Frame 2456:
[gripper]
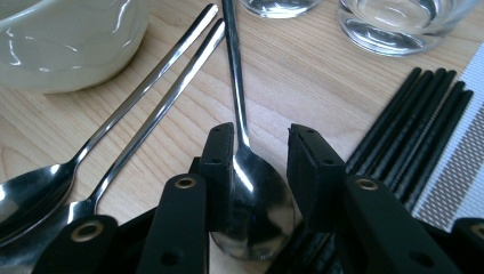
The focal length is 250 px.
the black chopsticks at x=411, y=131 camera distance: 117 millimeters
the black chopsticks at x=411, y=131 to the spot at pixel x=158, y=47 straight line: 155 millimeters
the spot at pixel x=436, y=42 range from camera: 136 millimeters
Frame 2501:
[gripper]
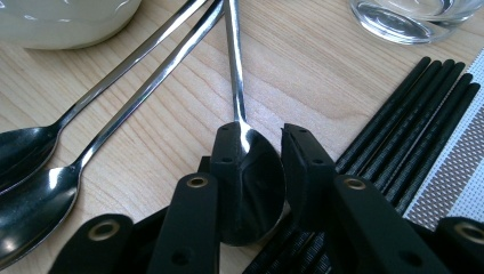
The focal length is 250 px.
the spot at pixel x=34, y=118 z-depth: 126 millimeters
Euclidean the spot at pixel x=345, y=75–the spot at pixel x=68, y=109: 145 millimeters
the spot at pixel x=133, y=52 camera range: 140 millimeters
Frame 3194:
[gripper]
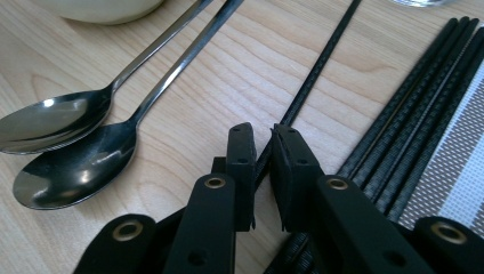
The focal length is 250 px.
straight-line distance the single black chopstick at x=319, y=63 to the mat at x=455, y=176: 81 millimeters
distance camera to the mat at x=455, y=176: 106 millimeters
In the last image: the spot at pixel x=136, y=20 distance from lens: 155 millimeters
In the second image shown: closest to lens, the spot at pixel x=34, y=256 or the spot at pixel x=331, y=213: The spot at pixel x=331, y=213
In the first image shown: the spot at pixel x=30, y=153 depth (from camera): 140 millimeters
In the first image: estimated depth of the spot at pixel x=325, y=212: 74 millimeters
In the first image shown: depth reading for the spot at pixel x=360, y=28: 141 millimeters
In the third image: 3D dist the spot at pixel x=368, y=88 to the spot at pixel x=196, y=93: 89 millimeters
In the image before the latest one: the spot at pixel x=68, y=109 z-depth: 128 millimeters
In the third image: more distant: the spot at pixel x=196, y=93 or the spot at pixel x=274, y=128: The spot at pixel x=196, y=93
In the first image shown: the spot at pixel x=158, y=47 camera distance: 164 millimeters
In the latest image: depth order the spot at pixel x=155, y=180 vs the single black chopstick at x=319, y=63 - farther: The single black chopstick at x=319, y=63
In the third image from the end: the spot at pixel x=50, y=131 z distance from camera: 145 millimeters
